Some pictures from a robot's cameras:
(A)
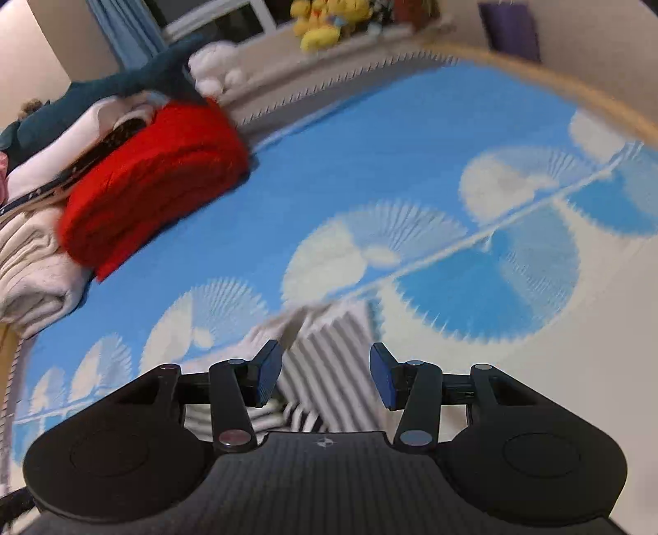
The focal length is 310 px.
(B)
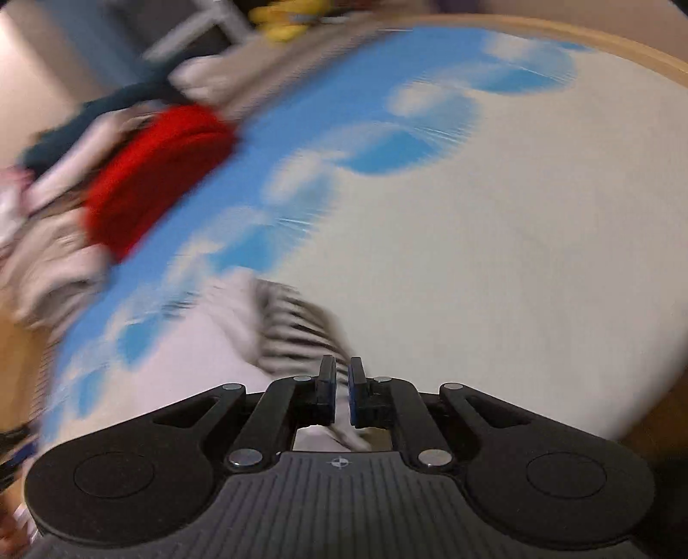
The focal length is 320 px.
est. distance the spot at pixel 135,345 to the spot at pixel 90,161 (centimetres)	67.5
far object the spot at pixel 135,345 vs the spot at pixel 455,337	spot at pixel 135,345
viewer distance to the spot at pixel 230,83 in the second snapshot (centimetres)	113.2
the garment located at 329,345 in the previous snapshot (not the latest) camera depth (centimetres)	36.5
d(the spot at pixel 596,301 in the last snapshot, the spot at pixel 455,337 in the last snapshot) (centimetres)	13.7
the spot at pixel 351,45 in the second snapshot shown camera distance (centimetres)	107.1
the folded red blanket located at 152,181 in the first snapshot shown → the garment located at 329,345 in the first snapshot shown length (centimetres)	57.6
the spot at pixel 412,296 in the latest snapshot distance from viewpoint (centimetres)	31.2
